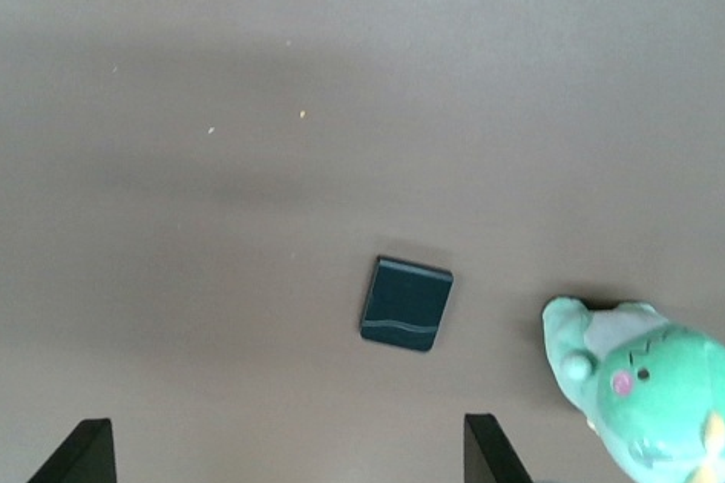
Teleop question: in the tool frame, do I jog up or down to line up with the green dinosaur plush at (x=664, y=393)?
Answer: down
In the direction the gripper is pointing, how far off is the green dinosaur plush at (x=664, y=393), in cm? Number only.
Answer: 22.4
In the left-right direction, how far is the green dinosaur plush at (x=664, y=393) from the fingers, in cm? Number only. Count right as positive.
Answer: 24.1
